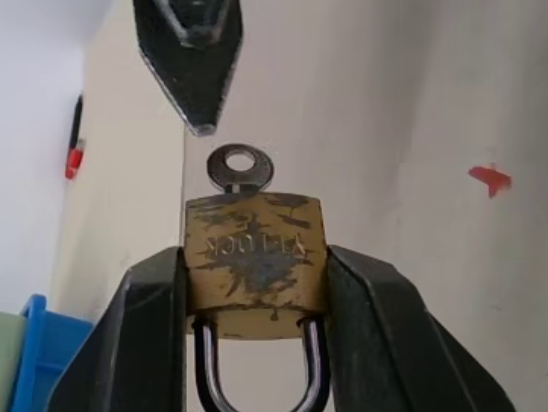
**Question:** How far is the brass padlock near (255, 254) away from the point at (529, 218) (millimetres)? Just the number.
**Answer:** 93

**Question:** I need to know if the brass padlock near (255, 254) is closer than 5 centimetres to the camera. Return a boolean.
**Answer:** false

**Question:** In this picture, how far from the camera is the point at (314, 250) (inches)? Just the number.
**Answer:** 3.7

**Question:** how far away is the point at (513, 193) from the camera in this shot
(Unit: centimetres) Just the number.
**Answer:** 16.2

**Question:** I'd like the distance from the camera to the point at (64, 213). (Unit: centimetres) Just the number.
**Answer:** 74.6

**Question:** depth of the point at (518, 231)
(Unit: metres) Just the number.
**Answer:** 0.157

